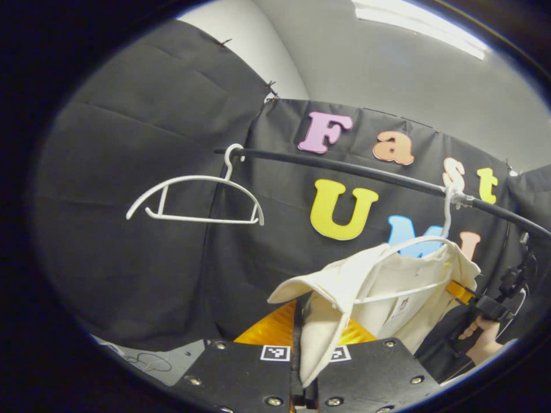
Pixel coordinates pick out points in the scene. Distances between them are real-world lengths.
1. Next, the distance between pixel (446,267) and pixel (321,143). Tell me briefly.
Estimated: 1002 mm.
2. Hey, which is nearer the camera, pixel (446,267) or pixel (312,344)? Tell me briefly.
Pixel (312,344), it seems.
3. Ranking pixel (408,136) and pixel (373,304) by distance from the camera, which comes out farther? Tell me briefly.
It's pixel (408,136).
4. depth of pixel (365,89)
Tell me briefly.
It's 1731 mm away.
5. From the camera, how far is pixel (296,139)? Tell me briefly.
1082 mm or so.
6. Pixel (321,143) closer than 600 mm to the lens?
no
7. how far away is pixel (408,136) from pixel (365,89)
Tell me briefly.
I get 1578 mm.
